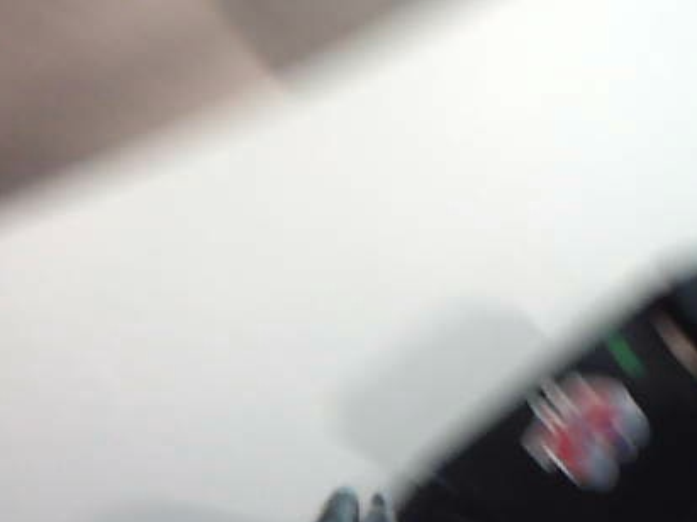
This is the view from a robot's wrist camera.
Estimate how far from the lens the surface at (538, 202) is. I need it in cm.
~39 cm

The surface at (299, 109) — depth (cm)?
~39 cm

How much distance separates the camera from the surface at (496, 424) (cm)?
~30 cm

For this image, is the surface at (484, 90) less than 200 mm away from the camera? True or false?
false

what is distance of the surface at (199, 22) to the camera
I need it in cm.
~121 cm

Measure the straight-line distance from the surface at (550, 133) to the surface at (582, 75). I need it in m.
~0.05 m

